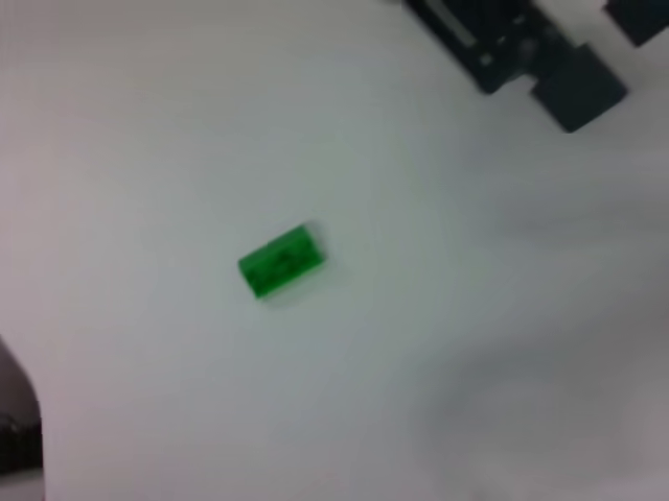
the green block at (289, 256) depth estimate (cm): 25
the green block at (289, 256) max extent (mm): 31
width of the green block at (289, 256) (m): 0.02
